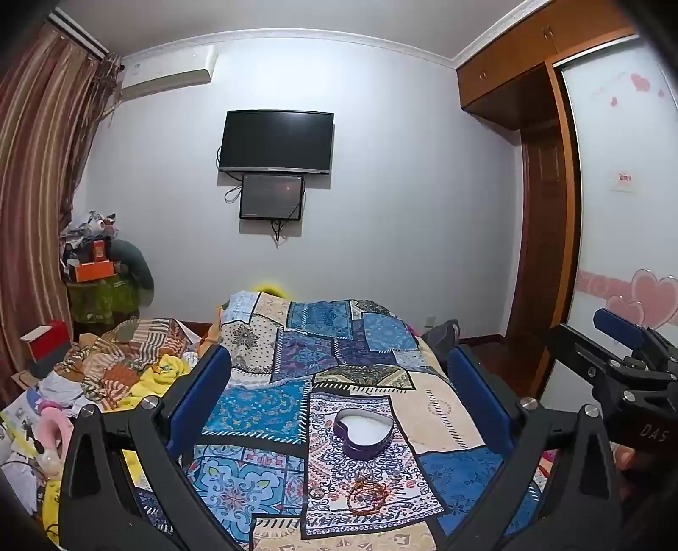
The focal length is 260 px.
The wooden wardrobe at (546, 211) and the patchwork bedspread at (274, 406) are 2.253 metres apart.
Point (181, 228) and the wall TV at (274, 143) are 0.862 metres apart.
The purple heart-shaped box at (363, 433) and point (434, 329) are 1.608 metres apart.
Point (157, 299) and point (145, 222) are 0.572 metres apart.
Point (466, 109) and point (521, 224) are 1.115 metres apart.
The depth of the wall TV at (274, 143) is 1.503 metres.
